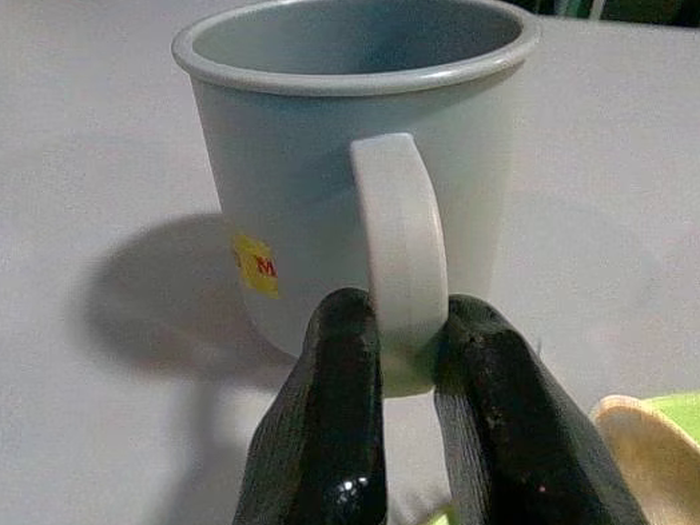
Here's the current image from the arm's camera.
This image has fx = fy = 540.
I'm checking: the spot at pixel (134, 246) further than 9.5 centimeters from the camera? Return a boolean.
True

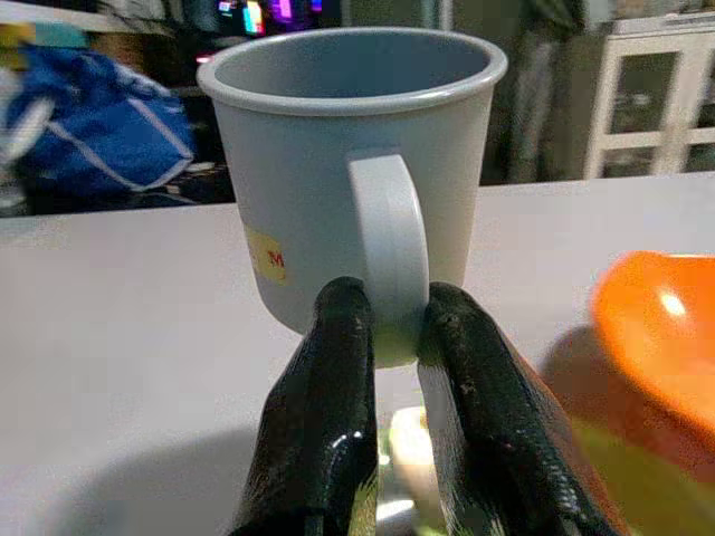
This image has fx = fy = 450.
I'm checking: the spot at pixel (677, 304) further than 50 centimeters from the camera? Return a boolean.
False

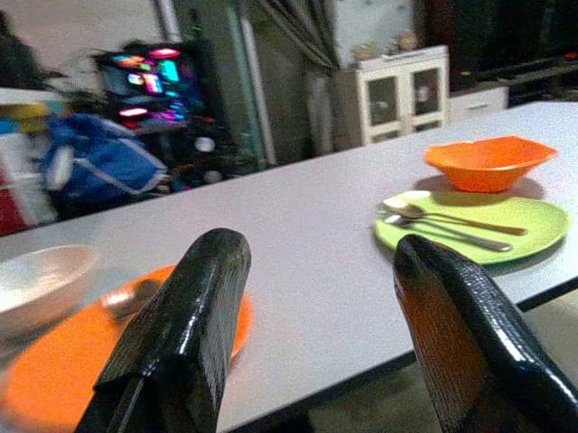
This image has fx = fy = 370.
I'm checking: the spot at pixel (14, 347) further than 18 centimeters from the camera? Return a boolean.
True

